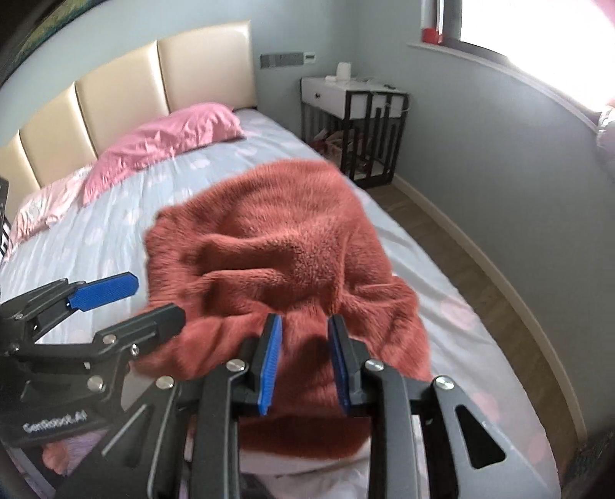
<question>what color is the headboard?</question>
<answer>the headboard is a cream or beige color.</answer>
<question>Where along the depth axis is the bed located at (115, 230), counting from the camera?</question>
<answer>16.7 inches</answer>
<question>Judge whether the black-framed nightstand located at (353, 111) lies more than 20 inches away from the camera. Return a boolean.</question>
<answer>True</answer>
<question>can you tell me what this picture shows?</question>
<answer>a gripper is reaching toward a bunched-up fuzzy cloth on a bed, with pillows, a small nightstand and a bright window in the room.</answer>
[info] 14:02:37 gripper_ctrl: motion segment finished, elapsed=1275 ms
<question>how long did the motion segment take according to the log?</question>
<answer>the motion segment took 1275 ms.</answer>
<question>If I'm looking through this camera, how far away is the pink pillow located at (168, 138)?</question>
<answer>27.4 inches</answer>
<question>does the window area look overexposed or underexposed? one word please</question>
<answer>overexposed</answer>
